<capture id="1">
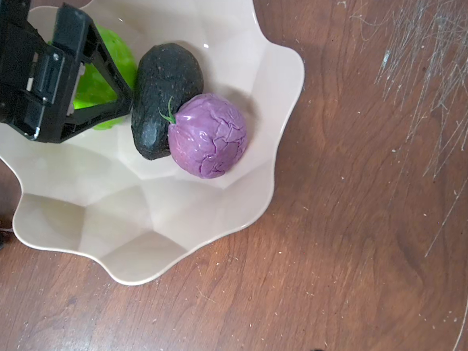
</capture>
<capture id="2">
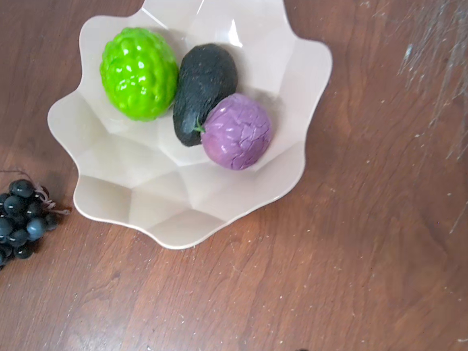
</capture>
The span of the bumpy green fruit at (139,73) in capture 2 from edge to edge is 7.0 cm.
